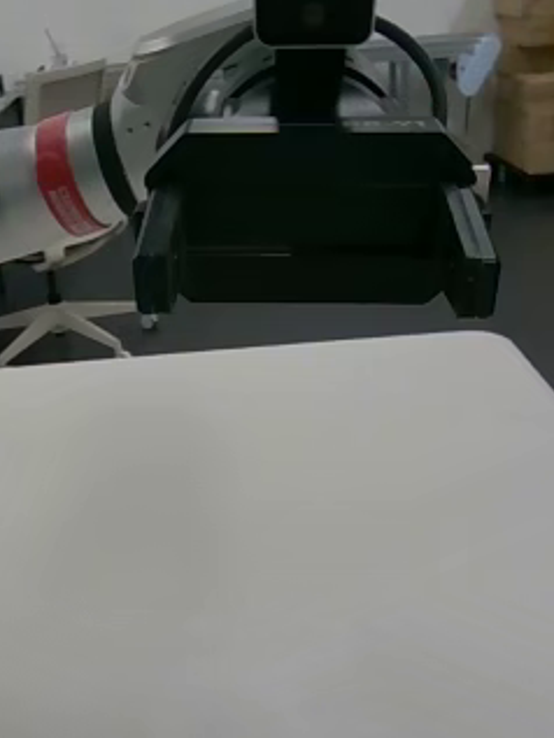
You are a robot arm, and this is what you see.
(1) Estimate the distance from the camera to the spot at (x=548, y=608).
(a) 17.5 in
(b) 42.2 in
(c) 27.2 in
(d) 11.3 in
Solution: c
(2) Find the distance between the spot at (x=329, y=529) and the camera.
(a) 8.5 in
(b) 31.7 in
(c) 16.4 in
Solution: b
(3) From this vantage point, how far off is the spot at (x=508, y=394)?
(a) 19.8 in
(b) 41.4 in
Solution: b
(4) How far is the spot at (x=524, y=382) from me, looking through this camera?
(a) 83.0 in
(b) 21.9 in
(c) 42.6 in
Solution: c
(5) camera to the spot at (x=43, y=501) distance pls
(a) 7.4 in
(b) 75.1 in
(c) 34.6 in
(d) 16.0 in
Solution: c
